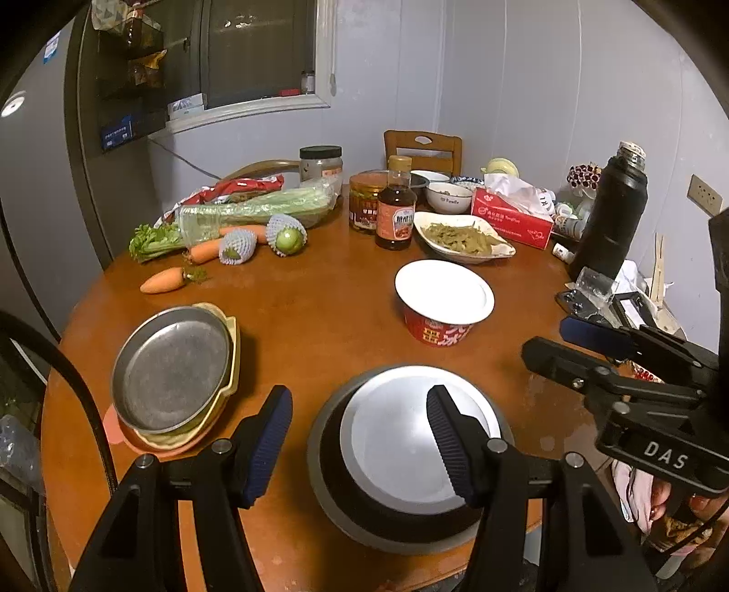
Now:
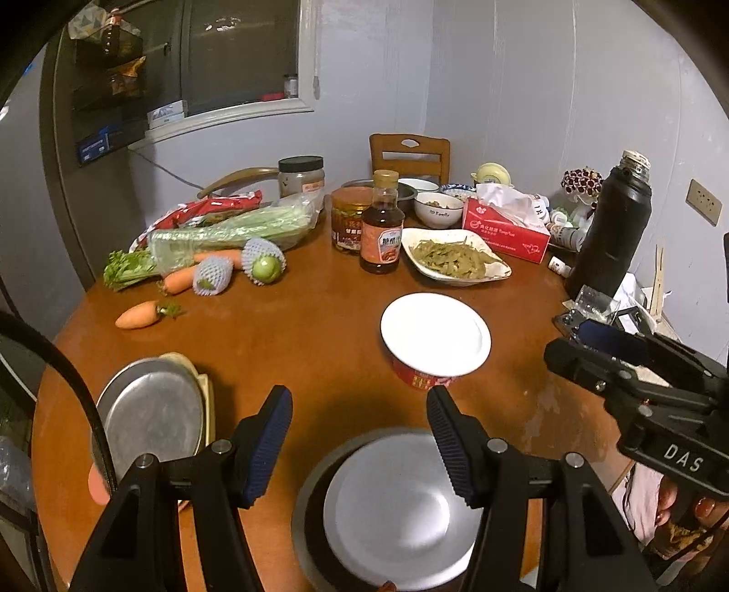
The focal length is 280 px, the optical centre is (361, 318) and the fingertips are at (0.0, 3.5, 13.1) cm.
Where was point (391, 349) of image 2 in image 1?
[404, 301]
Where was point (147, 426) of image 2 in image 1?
[169, 369]
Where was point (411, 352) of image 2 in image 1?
[422, 304]
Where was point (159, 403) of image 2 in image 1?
[183, 349]
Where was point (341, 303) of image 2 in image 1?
[358, 274]
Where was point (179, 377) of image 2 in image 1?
[206, 325]
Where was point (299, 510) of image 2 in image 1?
[314, 438]
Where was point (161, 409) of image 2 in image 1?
[185, 353]
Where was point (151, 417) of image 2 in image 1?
[175, 361]
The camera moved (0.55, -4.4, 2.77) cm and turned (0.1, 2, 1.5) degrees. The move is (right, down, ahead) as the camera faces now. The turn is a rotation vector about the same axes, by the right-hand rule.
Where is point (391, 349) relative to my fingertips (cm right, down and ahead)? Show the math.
In image 1: (404, 301)
Lens distortion: small
With the camera's turn undone = (404, 301) rotated by (-0.1, -2, -1.5) degrees = (394, 301)
Shift in y = 301 - 349 = -48 px
Pixels from centre = 301 - 318 = -17 px
Depth = (focal length * move down - pixels from centre * move ahead) / shift = (280 * (-4.4) - (-17) * 2.77) / (-48) = (-1232 - (-47.09)) / (-48) = -1184.91 / (-48) = 24.7 cm
Right of the camera = (x - centre x) * depth / focal length = (391 - 361) * 24.7 / 280 = 2.6 cm
Down from the camera = (y - centre y) * depth / focal length = (349 - 318) * 24.7 / 280 = 2.7 cm
Offset = (right, down, depth) - fingertips = (2.6, 2.7, 24.7) - (0.0, 3.5, 13.1) = (2.6, -0.8, 11.6) cm
Would closing now pinch that exact spot? no
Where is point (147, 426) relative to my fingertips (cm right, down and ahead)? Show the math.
In image 1: (169, 369)
Lens distortion: too large to triangulate
Depth by eye ≈ 18.7 cm
Right of the camera ≈ -19.7 cm
Down from the camera ≈ 9.9 cm
Offset = (right, down, depth) - fingertips = (-19.7, 9.9, 18.7) - (0.0, 3.5, 13.1) = (-19.7, 6.4, 5.6) cm
Would closing now pinch that exact spot? no
